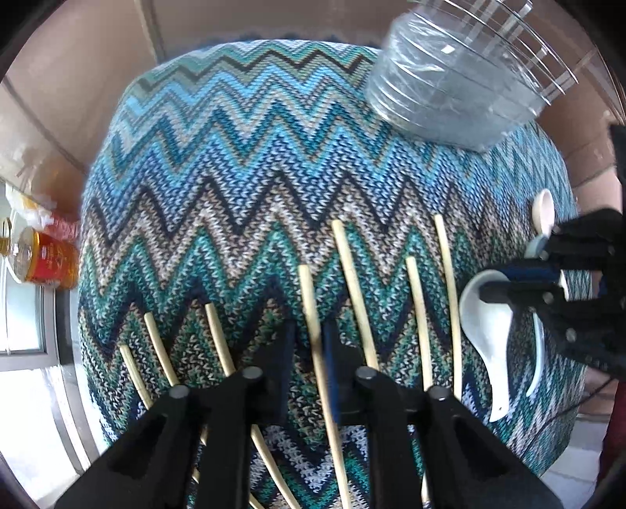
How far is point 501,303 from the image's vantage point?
0.334ft

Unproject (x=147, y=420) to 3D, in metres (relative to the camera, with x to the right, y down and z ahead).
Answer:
(-0.047, 0.045, 0.046)

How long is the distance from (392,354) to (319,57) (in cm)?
25.0

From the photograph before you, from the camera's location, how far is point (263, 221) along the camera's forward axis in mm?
127

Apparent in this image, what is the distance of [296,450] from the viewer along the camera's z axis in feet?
0.347

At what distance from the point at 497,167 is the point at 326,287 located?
20.5 cm

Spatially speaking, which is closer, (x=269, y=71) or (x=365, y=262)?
(x=365, y=262)

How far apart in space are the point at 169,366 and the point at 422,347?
0.466ft

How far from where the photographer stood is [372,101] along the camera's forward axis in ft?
0.481

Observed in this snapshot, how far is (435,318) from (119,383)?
197 millimetres

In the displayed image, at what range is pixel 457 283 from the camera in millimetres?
136

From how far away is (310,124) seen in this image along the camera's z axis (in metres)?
0.144

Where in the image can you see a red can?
(42, 262)

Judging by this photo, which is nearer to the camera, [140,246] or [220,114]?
[140,246]

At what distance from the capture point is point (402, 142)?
0.152 metres

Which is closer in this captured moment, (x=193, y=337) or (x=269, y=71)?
(x=193, y=337)

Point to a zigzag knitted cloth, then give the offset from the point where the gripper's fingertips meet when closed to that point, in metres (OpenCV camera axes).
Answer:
[243, 165], offset (-0.040, -0.094, 0.001)

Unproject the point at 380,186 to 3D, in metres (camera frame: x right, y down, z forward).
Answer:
(0.044, -0.048, 0.141)

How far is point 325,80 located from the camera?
156 millimetres
